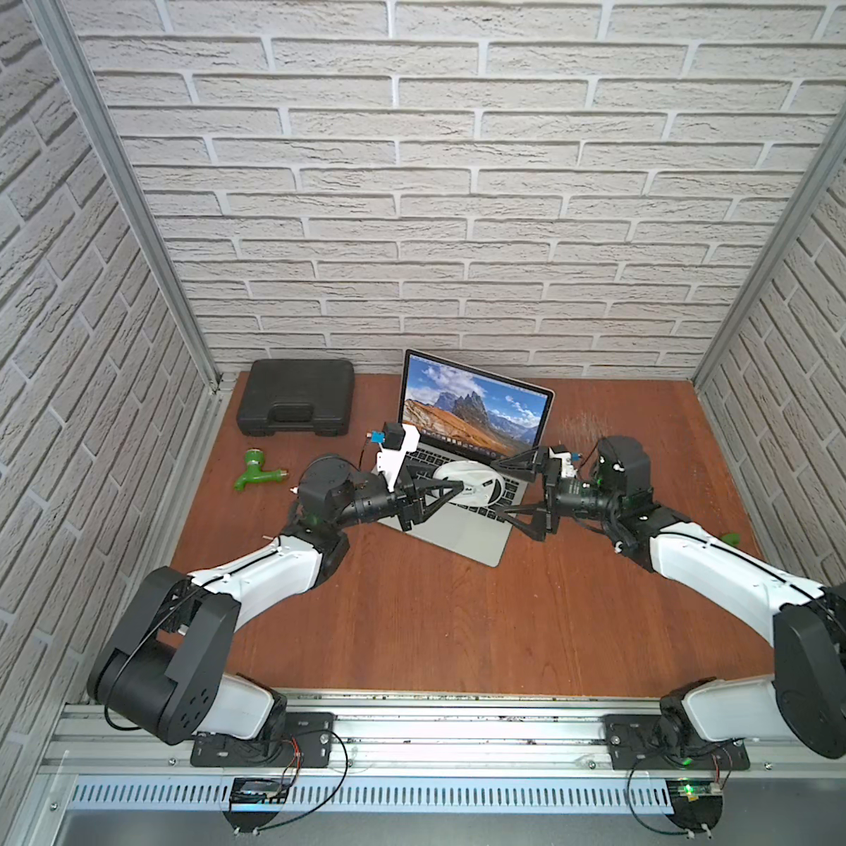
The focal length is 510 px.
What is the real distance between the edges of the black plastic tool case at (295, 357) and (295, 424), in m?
0.175
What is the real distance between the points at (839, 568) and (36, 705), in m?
1.249
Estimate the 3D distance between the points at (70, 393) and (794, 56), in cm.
119.5
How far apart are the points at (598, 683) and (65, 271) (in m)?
1.036
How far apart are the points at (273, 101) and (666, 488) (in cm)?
99.9
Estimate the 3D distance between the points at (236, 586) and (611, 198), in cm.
88.4
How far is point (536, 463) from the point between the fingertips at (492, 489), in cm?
10.2
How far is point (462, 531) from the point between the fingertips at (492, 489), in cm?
19.5
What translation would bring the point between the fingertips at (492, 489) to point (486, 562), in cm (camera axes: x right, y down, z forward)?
0.4, 14.8, 13.0
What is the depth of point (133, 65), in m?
0.768
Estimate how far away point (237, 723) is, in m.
0.596
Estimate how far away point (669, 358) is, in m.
1.221
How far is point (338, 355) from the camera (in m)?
1.215
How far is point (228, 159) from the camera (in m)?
0.875
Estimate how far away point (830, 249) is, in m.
0.867
